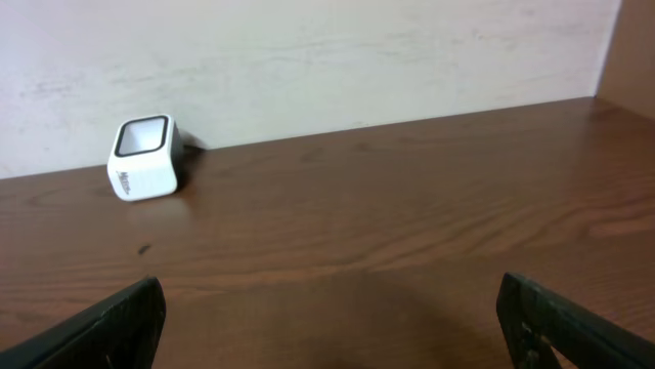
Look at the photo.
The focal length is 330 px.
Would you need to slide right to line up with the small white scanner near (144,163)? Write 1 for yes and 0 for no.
0
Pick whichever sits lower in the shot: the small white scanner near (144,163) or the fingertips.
the fingertips
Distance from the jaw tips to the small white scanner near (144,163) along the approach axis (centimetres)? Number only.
35.6
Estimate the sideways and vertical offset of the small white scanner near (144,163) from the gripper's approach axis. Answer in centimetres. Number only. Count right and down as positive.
-25.2, 9.5
